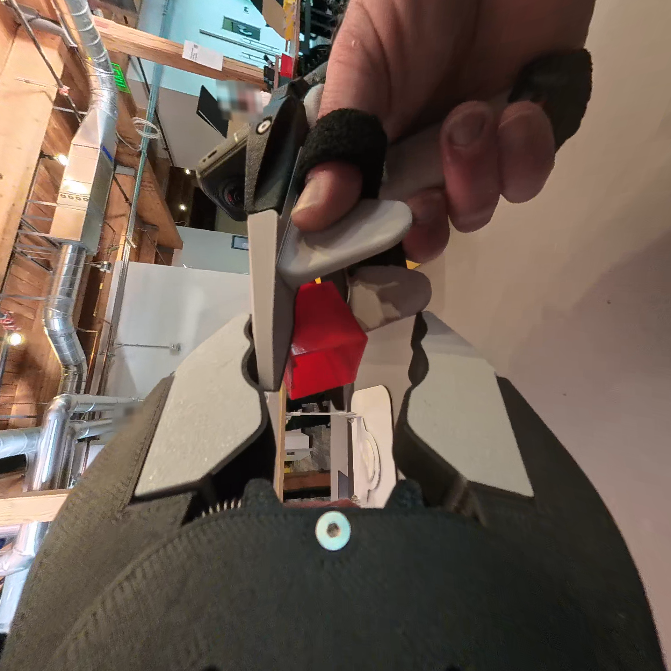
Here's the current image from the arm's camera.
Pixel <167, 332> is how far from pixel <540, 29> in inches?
~201.3 inches.
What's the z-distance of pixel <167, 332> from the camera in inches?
~174.6 inches.
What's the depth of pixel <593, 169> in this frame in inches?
~6.8 inches.
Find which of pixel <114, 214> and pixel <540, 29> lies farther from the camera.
Pixel <114, 214>.
